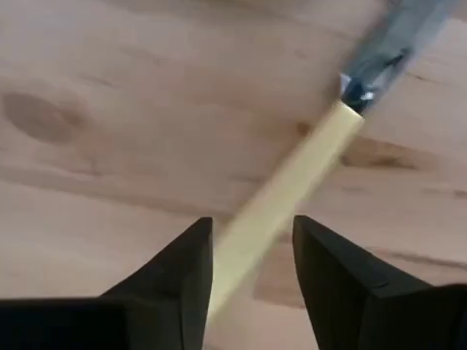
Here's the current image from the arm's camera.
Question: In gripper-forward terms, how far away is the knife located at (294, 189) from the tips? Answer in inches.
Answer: 1.0

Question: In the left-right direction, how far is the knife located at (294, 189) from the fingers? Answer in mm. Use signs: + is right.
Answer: +20

